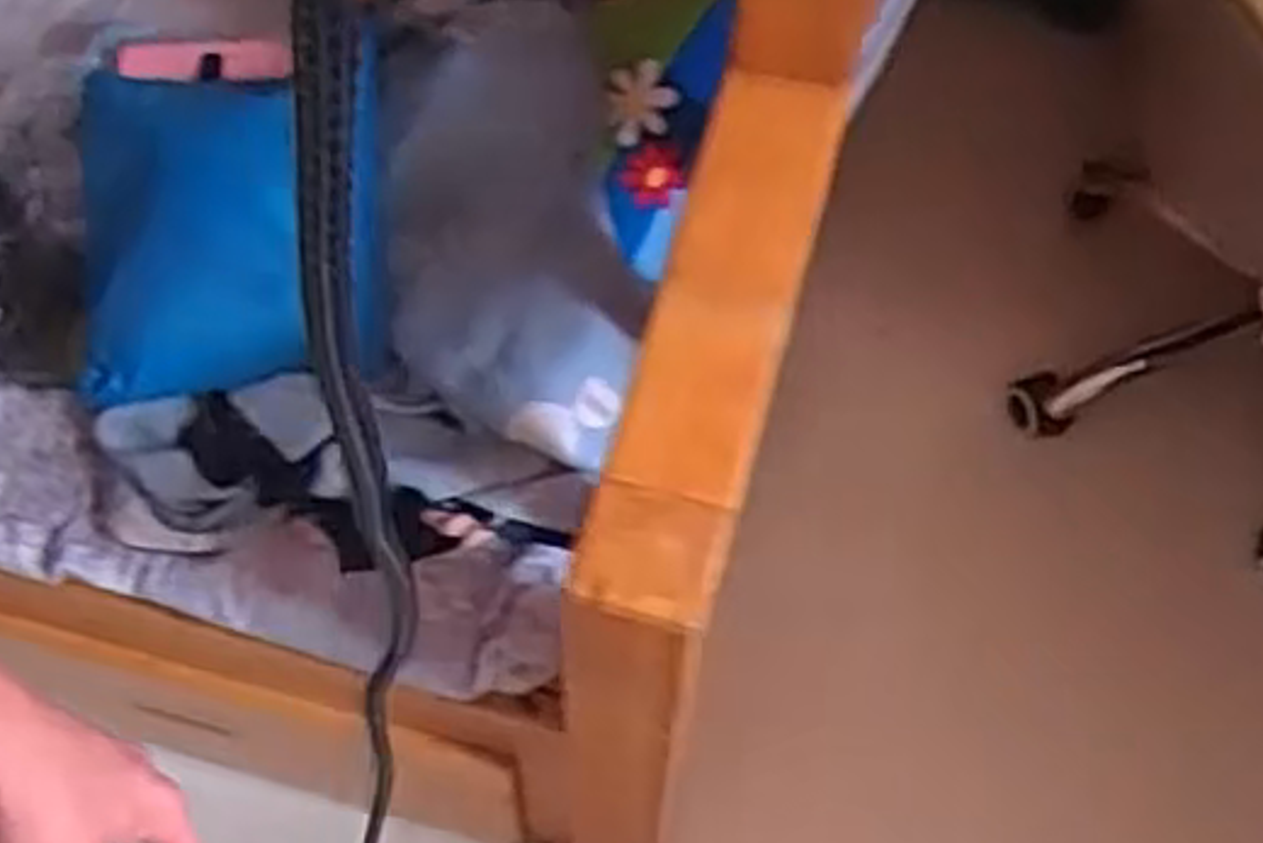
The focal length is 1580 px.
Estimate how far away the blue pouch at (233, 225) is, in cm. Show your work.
Edge pixels: (116, 56), (116, 406)
Real size ≈ 24.7 cm
Size in pixels = 406 - 56 = 350 px
Depth = focal length * real size / size in pixels = 1580 * 24.7 / 350 = 111.5 cm
